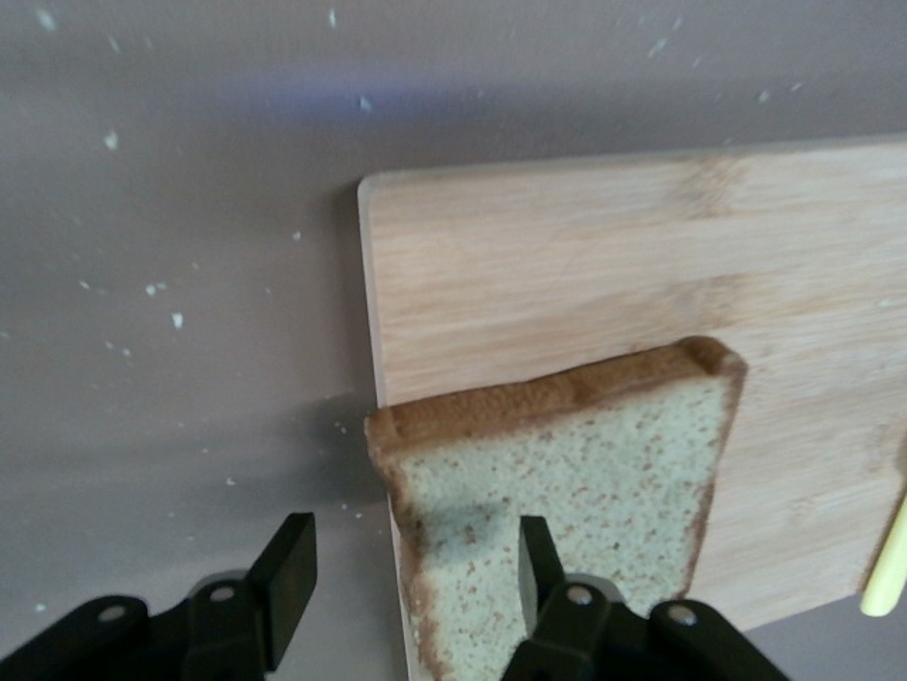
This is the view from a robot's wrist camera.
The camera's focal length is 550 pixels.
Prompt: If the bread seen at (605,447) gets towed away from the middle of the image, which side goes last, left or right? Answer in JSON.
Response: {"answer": "left"}

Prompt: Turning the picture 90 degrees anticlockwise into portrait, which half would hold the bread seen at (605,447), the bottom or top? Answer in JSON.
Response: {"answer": "top"}

